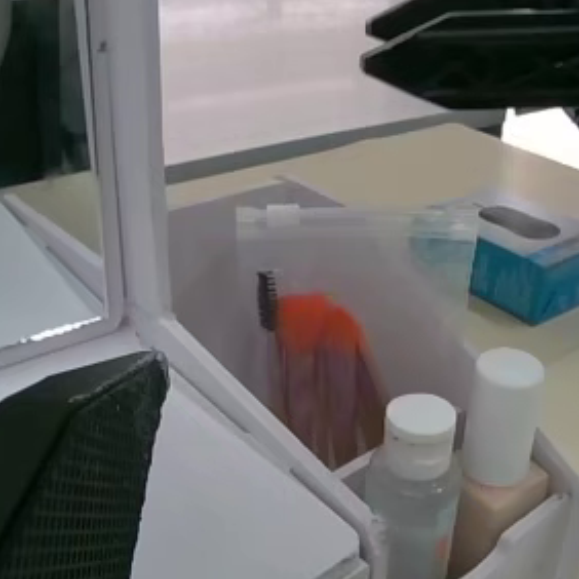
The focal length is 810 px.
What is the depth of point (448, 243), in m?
0.306
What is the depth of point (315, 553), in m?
0.200
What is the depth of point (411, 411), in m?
0.261
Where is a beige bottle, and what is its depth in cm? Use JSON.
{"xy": [504, 485], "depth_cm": 28.2}
